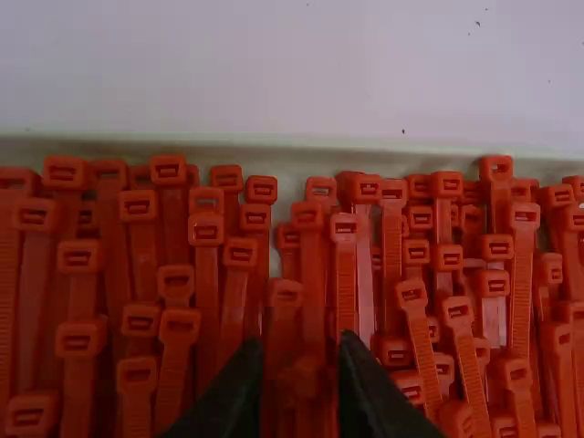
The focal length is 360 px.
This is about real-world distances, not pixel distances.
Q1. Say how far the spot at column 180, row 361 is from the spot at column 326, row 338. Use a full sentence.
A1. The distance from the spot at column 180, row 361 to the spot at column 326, row 338 is 3.9 cm.

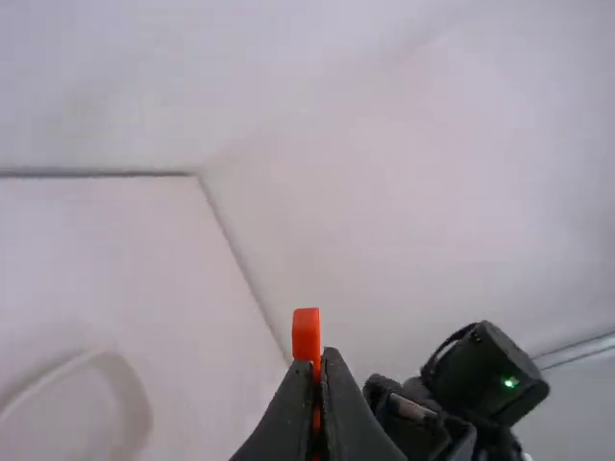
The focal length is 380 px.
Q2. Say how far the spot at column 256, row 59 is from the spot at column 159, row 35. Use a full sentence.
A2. The distance from the spot at column 256, row 59 to the spot at column 159, row 35 is 18.8 cm.

